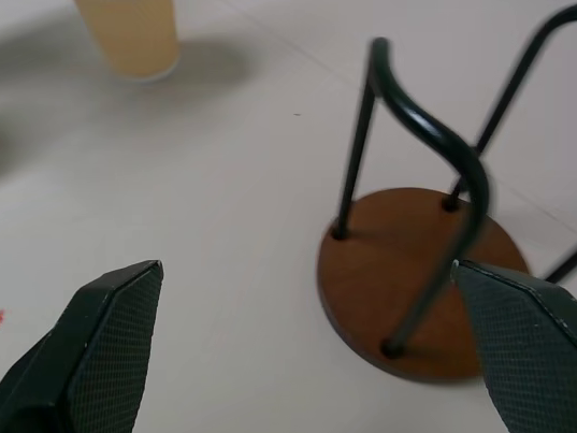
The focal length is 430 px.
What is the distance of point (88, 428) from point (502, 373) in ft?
0.249

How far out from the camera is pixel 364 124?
16.9 centimetres

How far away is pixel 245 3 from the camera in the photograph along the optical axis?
1.223 ft

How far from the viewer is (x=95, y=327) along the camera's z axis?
65 mm

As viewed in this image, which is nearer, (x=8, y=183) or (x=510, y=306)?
(x=510, y=306)

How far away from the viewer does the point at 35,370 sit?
0.192ft

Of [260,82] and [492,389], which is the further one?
[260,82]

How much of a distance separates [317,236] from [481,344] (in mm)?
148

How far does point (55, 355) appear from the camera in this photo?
0.199 ft

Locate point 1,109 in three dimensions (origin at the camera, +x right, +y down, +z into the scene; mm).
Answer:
(-206, -77, 291)

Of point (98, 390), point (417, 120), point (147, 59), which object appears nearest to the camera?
point (98, 390)

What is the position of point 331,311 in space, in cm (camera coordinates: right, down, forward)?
(2.1, 4.6, 20.7)

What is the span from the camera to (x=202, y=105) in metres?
0.300

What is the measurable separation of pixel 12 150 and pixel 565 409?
31.2cm

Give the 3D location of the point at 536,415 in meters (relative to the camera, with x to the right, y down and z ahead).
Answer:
(0.043, 0.034, 0.074)

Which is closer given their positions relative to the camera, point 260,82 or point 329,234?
point 329,234

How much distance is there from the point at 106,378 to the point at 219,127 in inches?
9.38

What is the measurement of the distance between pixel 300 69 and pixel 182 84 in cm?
9.0

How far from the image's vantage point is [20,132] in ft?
0.912

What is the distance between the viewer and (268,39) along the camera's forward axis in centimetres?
34.6

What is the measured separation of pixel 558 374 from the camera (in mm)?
69

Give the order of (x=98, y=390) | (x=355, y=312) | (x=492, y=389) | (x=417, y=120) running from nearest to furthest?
1. (x=98, y=390)
2. (x=492, y=389)
3. (x=417, y=120)
4. (x=355, y=312)

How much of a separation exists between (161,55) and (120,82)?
1.53 inches
